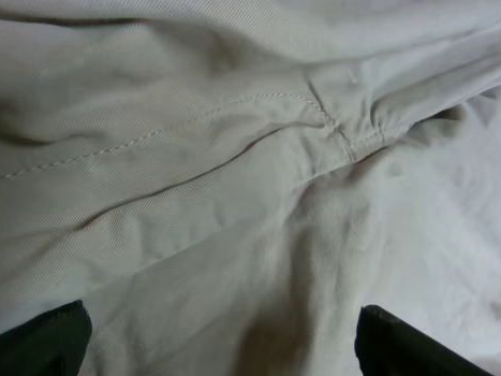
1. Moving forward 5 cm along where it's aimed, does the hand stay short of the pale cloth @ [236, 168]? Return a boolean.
false
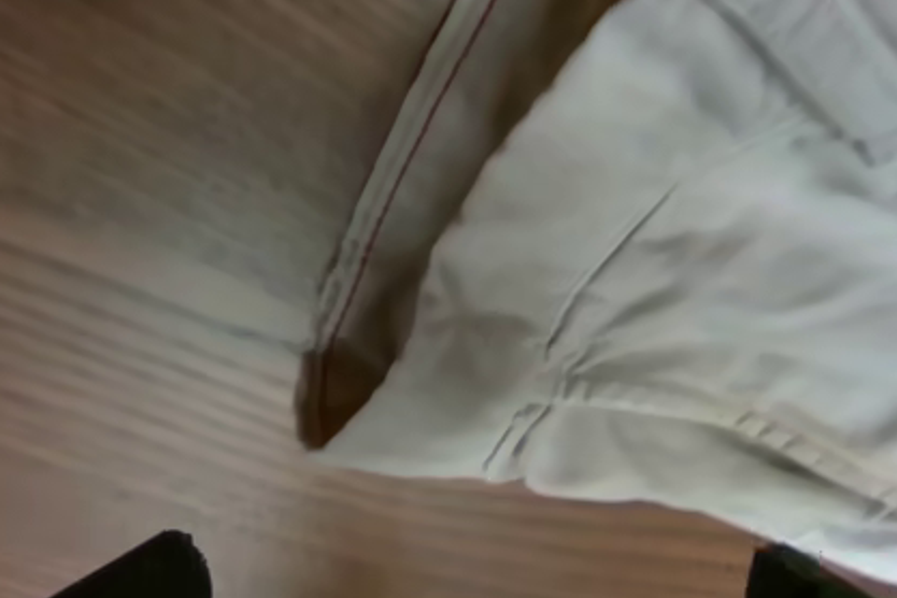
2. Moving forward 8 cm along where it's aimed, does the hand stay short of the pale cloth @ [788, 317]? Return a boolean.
true
